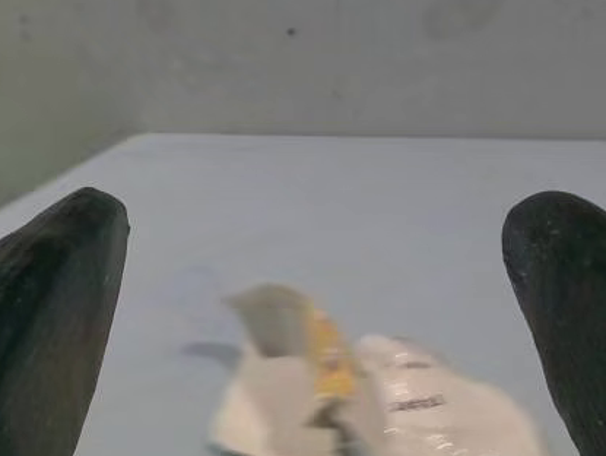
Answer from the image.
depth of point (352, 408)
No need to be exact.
9 inches

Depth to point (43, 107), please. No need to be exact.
30 inches

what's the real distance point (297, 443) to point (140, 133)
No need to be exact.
24 inches

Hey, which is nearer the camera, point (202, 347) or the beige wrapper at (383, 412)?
the beige wrapper at (383, 412)

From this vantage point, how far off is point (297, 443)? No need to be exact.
10 inches

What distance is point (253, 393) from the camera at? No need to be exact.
11 inches

